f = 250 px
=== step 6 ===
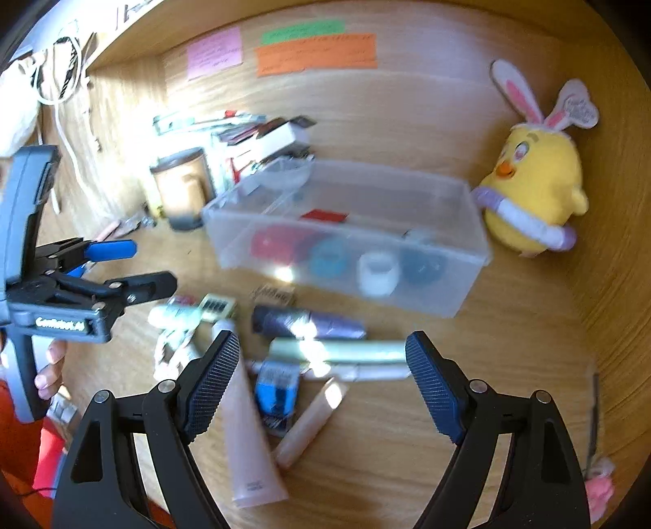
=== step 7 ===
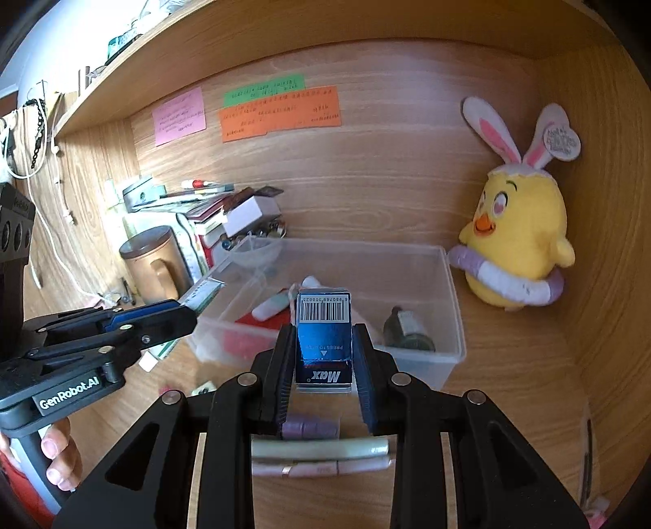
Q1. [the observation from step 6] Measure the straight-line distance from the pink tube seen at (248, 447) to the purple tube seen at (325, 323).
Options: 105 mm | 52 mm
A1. 105 mm

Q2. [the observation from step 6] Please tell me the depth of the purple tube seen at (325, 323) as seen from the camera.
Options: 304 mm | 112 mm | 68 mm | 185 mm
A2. 185 mm

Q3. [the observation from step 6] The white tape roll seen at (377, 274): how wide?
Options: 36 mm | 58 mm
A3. 36 mm

